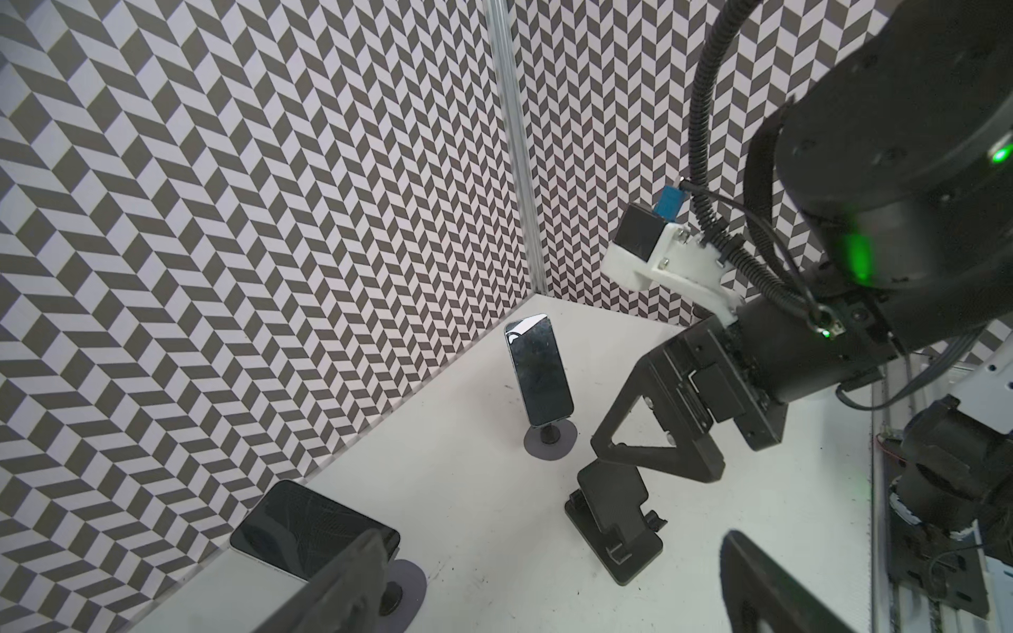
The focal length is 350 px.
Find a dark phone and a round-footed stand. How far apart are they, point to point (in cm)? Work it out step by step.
Dark phone: pixel (297, 530), depth ≈ 36.2 cm
Round-footed stand: pixel (550, 440), depth ≈ 55.6 cm
Gap across the image ≈ 26.6 cm
Depth gap = 55.6 - 36.2 = 19.4 cm
Distance = √(gap across the image² + depth gap²) = √(26.6² + 19.4²) = 32.9 cm
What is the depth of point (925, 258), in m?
0.113
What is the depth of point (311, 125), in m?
0.496
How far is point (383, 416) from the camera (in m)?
0.691
